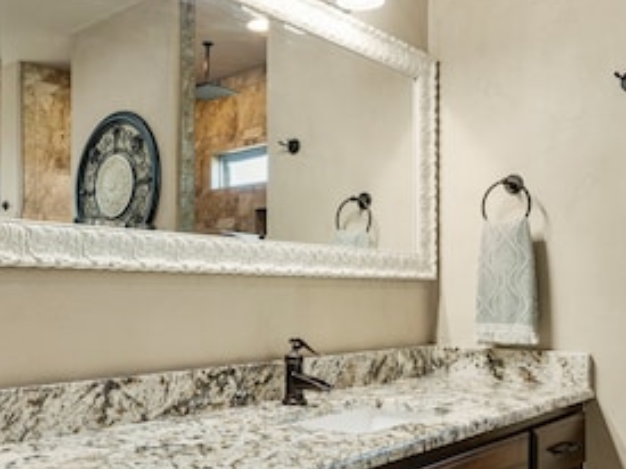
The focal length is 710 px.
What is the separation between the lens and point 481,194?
2.44 metres

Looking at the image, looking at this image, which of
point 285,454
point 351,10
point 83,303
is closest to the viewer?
point 285,454

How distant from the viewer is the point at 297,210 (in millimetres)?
2068

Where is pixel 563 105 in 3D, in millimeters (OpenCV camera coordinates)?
(778, -395, 2275)

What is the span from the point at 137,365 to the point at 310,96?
1.00 meters

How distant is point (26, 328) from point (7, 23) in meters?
0.60

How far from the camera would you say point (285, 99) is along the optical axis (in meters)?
2.08

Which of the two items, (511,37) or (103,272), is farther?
(511,37)

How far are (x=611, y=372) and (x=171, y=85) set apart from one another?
4.93 ft

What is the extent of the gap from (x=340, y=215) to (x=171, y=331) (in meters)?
0.76

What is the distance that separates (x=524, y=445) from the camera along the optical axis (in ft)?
5.83

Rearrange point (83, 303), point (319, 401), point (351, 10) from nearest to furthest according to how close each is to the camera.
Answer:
point (83, 303)
point (319, 401)
point (351, 10)

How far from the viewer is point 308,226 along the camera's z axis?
2093mm

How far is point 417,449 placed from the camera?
136 cm

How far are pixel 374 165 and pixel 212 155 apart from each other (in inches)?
28.6

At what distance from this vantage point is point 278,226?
1986 mm

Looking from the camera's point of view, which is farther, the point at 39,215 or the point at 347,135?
the point at 347,135

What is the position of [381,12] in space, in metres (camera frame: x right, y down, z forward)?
(0.22, -0.73, 2.43)

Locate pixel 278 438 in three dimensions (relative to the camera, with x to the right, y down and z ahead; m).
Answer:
(-0.07, 0.41, 1.38)

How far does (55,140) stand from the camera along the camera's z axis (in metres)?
1.49

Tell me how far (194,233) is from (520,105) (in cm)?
123

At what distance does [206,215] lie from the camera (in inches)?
70.1

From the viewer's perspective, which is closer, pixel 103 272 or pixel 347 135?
pixel 103 272
